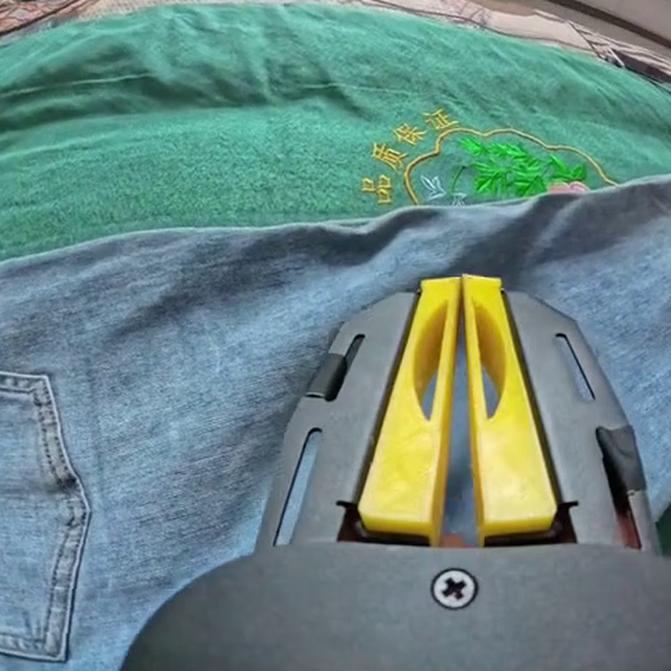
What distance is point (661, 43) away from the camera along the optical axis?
3.418 ft

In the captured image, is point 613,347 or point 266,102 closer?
point 613,347

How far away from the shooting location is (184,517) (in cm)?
16.3

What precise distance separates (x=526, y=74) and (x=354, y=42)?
0.221 meters

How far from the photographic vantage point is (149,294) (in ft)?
0.702

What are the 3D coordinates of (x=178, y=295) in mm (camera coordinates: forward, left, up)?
(215, 88, 20)

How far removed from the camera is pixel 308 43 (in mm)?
354

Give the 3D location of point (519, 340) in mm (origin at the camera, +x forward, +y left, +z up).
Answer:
(89, -45, -2)

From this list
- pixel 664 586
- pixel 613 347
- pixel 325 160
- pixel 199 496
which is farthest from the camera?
pixel 325 160

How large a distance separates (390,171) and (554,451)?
28.1cm

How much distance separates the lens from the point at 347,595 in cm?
5.2

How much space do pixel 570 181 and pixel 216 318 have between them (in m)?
0.333

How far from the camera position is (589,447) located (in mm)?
64

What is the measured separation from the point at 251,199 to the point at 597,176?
1.105ft

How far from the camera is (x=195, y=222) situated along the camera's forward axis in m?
0.257

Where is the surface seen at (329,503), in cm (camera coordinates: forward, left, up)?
(7.1, 0.3, -3.1)

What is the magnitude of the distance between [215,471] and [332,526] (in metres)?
0.123

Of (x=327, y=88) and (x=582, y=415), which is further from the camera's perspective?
(x=327, y=88)

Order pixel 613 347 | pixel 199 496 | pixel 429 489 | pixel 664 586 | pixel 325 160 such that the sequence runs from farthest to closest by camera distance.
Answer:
pixel 325 160 > pixel 613 347 > pixel 199 496 > pixel 429 489 > pixel 664 586

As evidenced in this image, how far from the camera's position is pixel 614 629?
36 millimetres

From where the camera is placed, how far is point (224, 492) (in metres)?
0.172

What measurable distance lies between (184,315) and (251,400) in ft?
0.204

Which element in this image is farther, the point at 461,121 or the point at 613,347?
the point at 461,121
